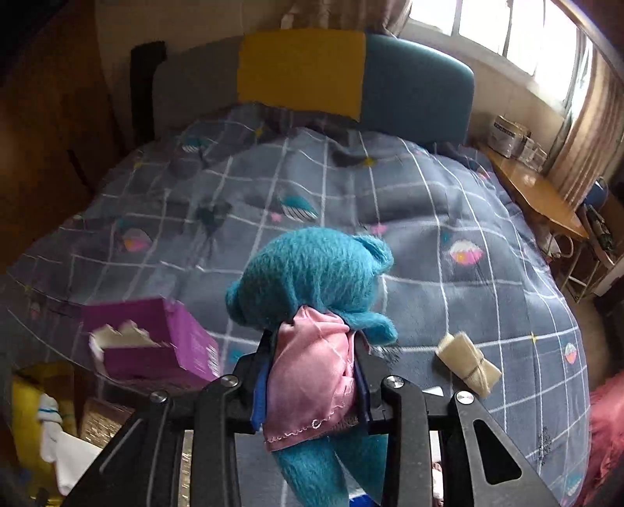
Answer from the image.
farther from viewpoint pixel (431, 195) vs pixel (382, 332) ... pixel (431, 195)
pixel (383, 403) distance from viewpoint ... 7.3 cm
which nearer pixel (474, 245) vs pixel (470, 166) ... pixel (474, 245)
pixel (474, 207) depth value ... 39.4 cm
